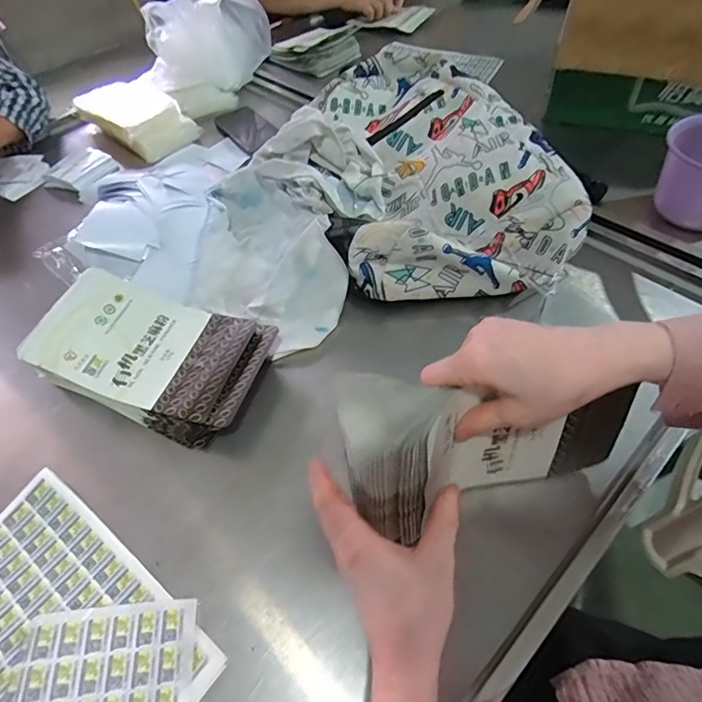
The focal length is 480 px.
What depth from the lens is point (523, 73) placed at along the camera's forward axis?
120.1cm

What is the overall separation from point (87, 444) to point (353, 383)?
34.0 cm

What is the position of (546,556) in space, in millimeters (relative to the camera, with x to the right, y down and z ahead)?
(197, 207, 479)

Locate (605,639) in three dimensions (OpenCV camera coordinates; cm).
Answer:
(26.4, 29.8, 49.4)

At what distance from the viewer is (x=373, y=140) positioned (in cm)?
72.4

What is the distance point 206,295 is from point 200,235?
9.7 centimetres

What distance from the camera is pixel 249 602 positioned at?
1.398ft

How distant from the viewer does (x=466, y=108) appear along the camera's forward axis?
0.673m

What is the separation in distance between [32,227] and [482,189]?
0.744m

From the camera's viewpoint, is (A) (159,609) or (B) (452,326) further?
(B) (452,326)

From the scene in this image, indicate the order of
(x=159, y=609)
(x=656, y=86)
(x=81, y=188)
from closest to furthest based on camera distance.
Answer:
1. (x=159, y=609)
2. (x=656, y=86)
3. (x=81, y=188)

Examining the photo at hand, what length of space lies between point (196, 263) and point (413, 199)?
31.2 cm

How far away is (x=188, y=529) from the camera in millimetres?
472

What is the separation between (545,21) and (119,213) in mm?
1010

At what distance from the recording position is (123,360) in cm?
54.1

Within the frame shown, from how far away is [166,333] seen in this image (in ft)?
1.860

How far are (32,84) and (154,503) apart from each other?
933 mm

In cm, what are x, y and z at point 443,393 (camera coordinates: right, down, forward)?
(7.2, 3.3, 36.7)

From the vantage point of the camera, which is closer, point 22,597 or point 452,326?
point 22,597

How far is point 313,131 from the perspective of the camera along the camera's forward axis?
68.7 centimetres

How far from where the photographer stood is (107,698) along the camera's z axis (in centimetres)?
37.5

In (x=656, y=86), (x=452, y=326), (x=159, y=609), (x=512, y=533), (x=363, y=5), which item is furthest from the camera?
(x=363, y=5)

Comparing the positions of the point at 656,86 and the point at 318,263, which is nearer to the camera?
the point at 318,263
